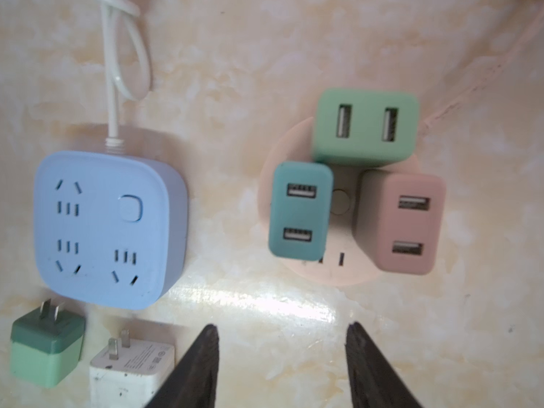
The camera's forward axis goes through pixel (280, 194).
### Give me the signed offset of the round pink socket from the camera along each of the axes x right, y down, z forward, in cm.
[3.3, 4.3, 15.2]

